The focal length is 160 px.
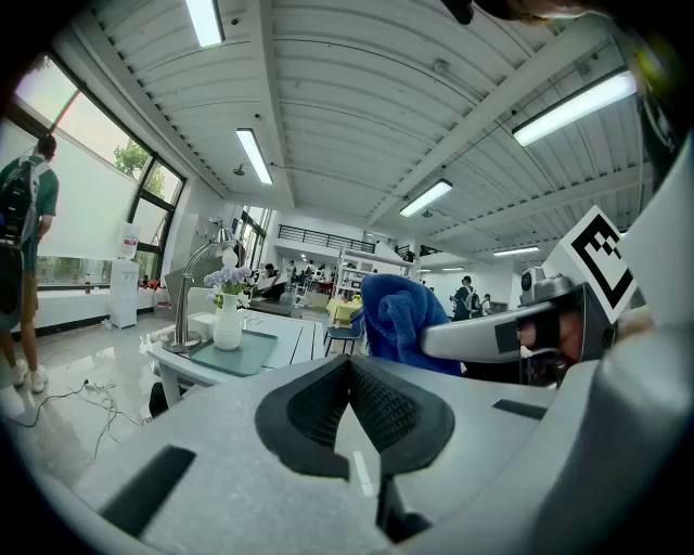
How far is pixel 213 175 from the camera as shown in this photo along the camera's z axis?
2.53 m

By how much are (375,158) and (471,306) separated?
3399 mm

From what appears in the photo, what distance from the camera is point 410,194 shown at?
8.843 feet

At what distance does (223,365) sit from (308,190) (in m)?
3.45

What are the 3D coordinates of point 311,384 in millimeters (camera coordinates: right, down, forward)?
(-17, 51, 68)

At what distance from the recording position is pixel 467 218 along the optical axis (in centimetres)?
291.7

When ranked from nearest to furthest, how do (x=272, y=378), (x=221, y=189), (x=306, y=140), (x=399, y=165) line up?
(x=272, y=378)
(x=306, y=140)
(x=399, y=165)
(x=221, y=189)

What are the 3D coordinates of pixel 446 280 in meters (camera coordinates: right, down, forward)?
(3.216, 0.147, 4.868)

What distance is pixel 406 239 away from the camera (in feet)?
13.87

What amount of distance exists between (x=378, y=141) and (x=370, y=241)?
287.4 centimetres

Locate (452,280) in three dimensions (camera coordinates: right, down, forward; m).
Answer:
(3.370, 0.144, 4.725)

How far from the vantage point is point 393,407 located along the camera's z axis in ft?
0.20

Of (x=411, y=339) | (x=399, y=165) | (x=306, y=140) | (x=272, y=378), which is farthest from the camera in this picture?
(x=399, y=165)

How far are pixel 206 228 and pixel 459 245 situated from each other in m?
6.27

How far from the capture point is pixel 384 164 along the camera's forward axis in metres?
2.09

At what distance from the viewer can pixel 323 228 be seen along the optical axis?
4434 mm

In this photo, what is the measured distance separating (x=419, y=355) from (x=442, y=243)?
501.2cm

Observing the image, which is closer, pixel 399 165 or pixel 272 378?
pixel 272 378

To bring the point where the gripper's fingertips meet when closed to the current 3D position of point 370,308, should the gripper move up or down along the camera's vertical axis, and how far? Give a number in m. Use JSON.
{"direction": "up", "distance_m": 0.024}

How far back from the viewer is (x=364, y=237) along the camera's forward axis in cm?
447.7

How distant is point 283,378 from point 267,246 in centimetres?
503.7

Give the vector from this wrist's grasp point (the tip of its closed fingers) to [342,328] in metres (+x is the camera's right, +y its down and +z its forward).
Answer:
(-0.084, 0.715, 2.179)

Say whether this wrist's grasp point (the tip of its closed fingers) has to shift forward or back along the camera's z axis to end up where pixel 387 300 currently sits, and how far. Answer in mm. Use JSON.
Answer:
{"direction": "forward", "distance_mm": 21}

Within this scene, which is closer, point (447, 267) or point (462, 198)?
point (462, 198)

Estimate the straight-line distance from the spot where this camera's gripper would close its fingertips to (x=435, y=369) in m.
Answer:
0.07

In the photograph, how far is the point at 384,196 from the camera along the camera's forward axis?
9.694 feet

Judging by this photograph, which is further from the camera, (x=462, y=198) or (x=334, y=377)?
(x=462, y=198)
